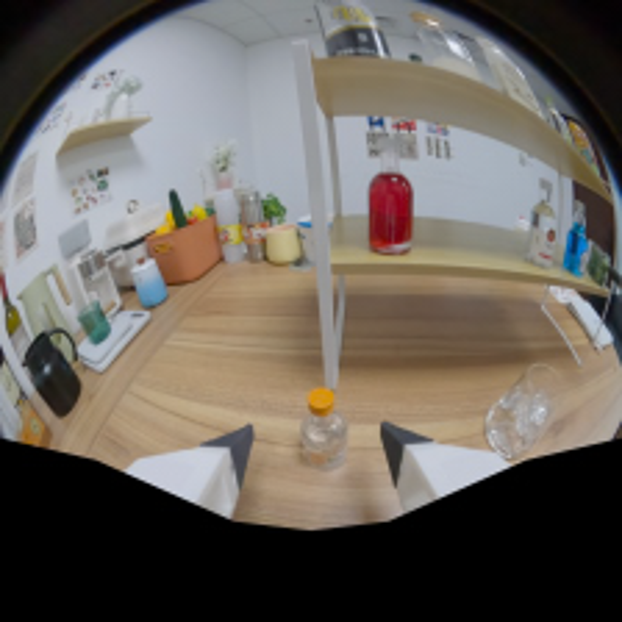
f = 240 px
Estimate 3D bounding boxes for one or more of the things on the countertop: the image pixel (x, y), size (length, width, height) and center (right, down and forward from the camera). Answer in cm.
clear bottle with orange cap: [323, 434], [3.6, 2.7, 9.9], [1.0, 10.4, 17.4] cm

